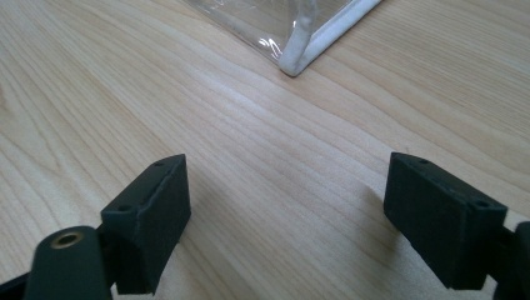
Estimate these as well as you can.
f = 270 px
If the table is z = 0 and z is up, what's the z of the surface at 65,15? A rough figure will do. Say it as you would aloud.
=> Zero inches
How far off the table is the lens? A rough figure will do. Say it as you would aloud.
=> Four inches
